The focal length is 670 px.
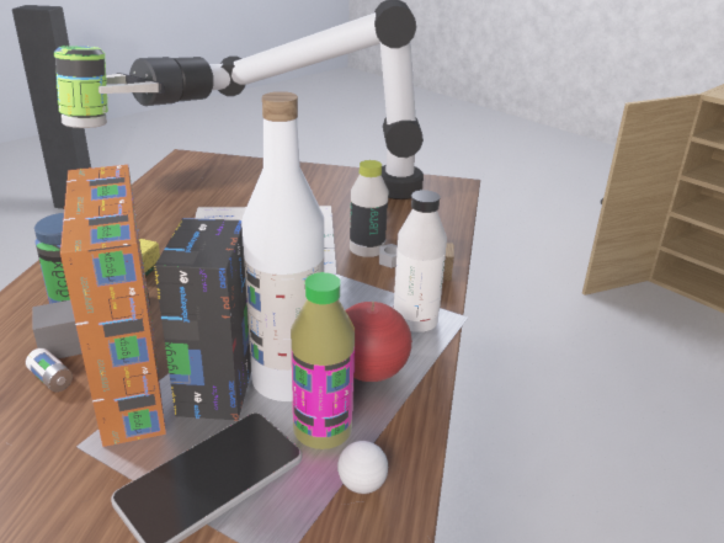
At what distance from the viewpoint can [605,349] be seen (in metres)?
2.11

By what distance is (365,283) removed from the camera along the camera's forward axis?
0.87m

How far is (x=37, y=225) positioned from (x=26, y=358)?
15.0 cm

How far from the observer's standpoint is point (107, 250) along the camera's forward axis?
51.9 centimetres

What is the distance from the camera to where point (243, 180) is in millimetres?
1142

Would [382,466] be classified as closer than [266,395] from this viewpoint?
Yes

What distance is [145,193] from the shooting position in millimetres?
1085

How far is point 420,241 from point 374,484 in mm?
268

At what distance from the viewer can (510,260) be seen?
255.6 centimetres

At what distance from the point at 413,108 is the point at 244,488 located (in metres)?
0.66

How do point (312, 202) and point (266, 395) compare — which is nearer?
point (312, 202)

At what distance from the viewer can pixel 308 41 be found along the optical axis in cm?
106.3

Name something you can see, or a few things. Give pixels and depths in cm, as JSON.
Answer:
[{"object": "box", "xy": [111, 303], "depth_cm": 54.3}, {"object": "phone", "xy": [203, 482], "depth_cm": 57.7}, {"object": "jar", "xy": [81, 85], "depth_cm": 96.8}, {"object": "cube", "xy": [57, 329], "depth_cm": 70.3}]

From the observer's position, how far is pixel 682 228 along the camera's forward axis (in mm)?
2459

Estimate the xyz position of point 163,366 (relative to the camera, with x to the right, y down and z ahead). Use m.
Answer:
(-0.215, 0.102, 0.718)

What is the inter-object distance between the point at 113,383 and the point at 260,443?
0.467ft

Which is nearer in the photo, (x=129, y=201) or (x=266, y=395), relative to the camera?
(x=129, y=201)

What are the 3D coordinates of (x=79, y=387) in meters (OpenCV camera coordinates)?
(-0.293, 0.120, 0.685)
